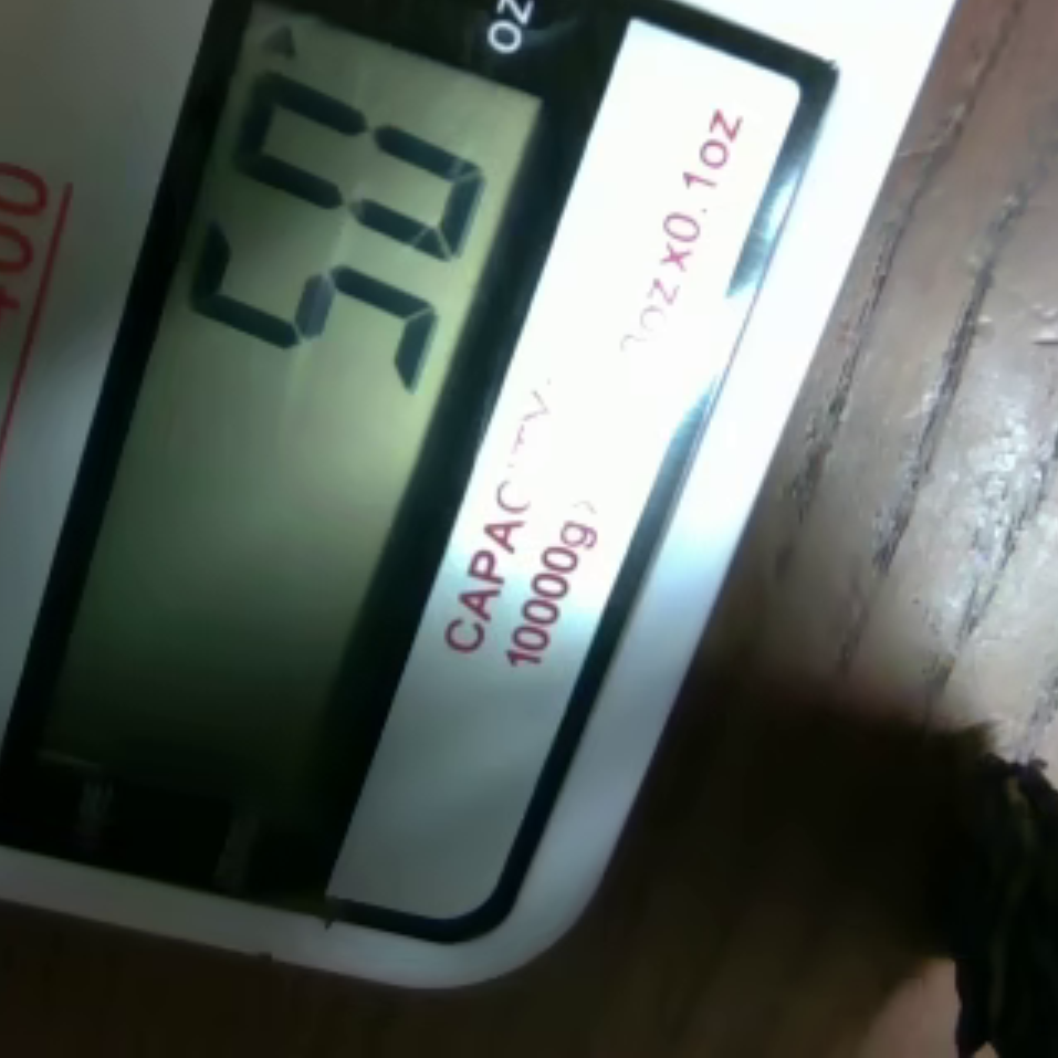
Q: Hooking the display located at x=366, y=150 and towing it rightward across the picture would take it which way, toward the centre or away from the centre?
A: toward the centre
Q: If the goal is to get the scale located at x=117, y=276 nearer the photo's vertical midline, should I tap its right or left side?
A: left
